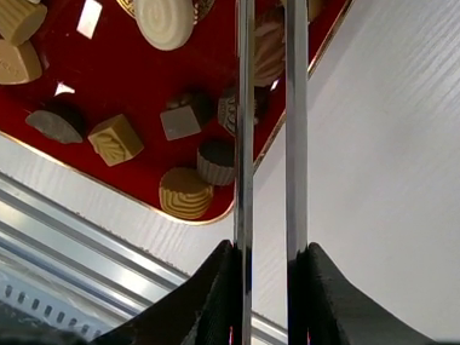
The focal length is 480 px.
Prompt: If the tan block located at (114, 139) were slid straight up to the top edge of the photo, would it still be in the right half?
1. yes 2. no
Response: 2

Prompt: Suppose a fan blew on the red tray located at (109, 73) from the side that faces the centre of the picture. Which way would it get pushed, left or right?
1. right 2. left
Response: 2

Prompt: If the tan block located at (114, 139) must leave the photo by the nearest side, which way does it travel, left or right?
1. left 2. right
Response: 1

